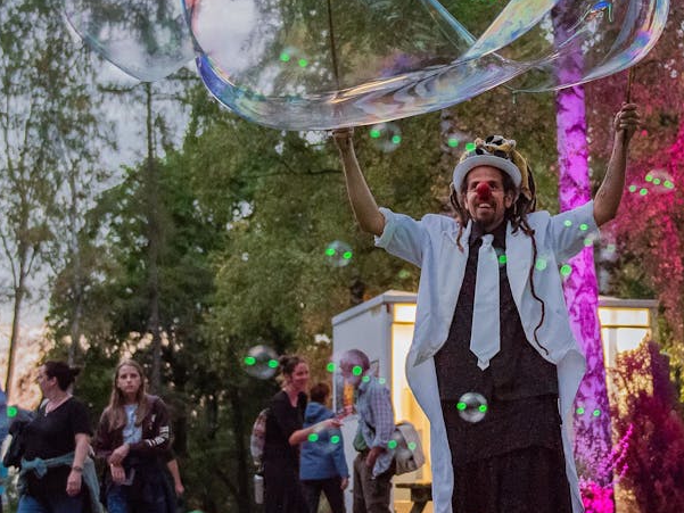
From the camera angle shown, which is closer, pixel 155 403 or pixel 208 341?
pixel 155 403

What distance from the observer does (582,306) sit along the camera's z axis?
37.6 feet

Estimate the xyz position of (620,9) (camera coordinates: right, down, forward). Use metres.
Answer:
(1.33, -1.18, 6.92)

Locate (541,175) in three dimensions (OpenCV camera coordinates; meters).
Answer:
(3.07, -1.25, 22.59)

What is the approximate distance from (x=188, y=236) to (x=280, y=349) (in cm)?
601

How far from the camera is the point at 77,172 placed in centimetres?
3624

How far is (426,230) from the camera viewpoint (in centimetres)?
606

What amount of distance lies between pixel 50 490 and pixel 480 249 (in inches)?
229

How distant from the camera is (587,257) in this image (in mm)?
11267

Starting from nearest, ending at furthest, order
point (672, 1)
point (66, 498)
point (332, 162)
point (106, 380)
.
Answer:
point (66, 498), point (672, 1), point (332, 162), point (106, 380)

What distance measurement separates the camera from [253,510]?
50.0 metres

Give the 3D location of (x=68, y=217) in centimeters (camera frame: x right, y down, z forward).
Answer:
(-647, -93, 3609)

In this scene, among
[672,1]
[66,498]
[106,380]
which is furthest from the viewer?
[106,380]

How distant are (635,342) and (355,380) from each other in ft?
20.6

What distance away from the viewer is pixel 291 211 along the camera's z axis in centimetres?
2877

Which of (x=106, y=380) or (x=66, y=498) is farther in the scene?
(x=106, y=380)

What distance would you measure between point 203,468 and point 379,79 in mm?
44382

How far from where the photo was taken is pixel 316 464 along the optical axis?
12295 mm

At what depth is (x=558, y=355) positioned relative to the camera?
18.7 ft

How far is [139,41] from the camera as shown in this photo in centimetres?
664

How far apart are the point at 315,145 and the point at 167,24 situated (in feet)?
72.0

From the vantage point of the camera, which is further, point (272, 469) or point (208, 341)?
point (208, 341)

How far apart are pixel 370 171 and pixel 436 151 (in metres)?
2.44
